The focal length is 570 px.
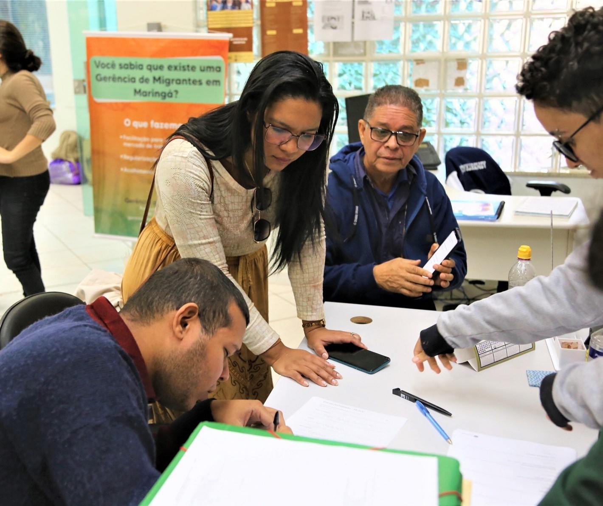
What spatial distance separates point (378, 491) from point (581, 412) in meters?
0.45

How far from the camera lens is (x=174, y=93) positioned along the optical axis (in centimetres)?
346

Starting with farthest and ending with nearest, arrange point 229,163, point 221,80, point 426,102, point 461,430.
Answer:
1. point 426,102
2. point 221,80
3. point 229,163
4. point 461,430

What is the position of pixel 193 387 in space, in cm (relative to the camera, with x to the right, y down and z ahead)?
(-20, 25, 106)

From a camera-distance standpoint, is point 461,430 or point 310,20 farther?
point 310,20

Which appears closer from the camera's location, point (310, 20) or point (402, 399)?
point (402, 399)

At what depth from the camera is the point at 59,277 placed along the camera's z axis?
4.09 meters

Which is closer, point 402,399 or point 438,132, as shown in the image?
point 402,399

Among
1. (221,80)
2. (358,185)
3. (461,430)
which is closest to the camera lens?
(461,430)

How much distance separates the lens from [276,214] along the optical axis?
1659mm

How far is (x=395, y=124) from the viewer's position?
202 centimetres

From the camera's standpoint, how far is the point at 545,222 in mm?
2768

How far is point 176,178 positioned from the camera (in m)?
1.42

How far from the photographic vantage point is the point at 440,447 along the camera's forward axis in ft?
3.72

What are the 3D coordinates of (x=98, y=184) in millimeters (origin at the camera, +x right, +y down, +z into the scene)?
(-1334, -452, 3754)

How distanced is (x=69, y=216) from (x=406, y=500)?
5563 millimetres

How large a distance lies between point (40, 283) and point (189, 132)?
2.36 m

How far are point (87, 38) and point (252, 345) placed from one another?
2.76 metres

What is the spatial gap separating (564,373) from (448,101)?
10.7 feet

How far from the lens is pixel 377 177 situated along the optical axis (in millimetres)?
2137

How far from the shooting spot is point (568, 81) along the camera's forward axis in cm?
95

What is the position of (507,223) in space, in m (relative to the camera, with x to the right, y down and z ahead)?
(0.99, -0.14, 2.75)

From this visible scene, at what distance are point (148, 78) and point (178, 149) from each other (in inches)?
88.5
